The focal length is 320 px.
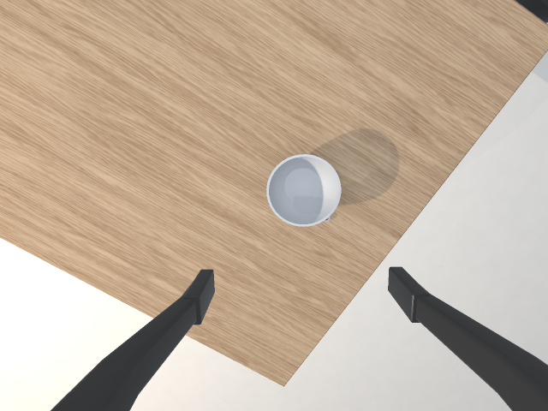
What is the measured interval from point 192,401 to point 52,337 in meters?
0.682

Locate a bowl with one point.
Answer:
(303, 190)

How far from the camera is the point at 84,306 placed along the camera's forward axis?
1.350 metres

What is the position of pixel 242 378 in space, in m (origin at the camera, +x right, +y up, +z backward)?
(-0.139, -0.771, -1.415)

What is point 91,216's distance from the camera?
455 millimetres

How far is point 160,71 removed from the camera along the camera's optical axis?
0.396 m

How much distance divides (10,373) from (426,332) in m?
1.871

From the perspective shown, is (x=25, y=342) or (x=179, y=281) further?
(x=25, y=342)

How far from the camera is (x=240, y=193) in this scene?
0.435m

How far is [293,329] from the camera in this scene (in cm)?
49.1

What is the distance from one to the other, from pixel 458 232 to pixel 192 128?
1.116 metres

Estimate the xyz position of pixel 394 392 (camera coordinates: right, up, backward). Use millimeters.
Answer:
(528, -821, -1395)

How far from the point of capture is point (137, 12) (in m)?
0.379

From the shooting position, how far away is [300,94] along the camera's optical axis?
0.396 m

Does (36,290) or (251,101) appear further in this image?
(36,290)

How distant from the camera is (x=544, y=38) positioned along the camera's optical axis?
36.6cm

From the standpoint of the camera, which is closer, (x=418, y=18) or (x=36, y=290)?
(x=418, y=18)

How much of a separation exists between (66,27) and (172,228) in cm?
28.0
